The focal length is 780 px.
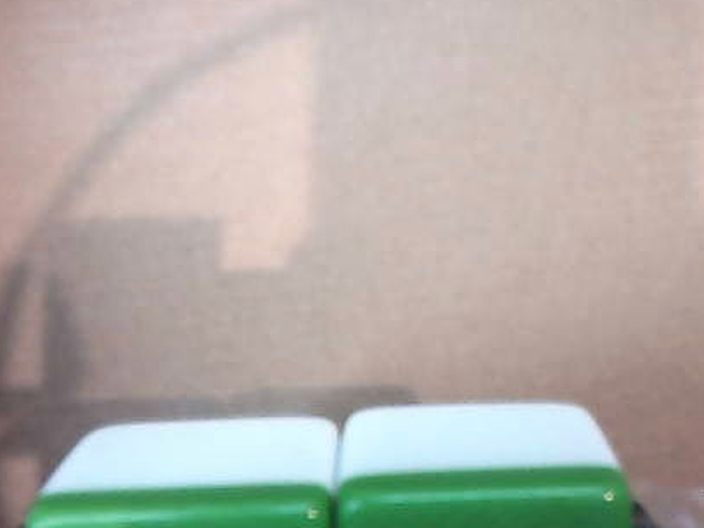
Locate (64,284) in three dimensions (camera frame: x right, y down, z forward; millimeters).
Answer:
(-52, 4, 149)

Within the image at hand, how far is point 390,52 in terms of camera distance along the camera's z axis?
0.143m

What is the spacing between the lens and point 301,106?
14.4cm

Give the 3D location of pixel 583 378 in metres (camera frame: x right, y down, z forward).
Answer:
(0.043, 0.021, 0.145)

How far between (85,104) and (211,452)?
0.267 ft

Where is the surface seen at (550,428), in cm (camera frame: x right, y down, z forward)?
(2.3, 1.9, 9.2)

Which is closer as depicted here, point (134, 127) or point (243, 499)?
point (243, 499)

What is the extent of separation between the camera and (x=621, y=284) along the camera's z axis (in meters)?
0.144

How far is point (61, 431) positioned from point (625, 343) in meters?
0.105

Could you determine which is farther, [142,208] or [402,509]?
[142,208]

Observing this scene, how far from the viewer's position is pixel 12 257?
149 millimetres

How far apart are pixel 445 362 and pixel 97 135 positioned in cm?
7.6

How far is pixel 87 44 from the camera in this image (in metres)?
0.146

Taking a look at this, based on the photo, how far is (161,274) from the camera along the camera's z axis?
0.486 ft

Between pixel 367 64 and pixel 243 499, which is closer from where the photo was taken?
pixel 243 499

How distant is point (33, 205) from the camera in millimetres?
148

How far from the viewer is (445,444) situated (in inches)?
3.53

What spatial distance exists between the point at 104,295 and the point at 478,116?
0.249 feet

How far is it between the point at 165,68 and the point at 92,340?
0.051m

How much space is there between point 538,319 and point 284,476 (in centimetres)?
7.4

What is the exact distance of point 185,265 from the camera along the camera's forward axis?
0.148 meters
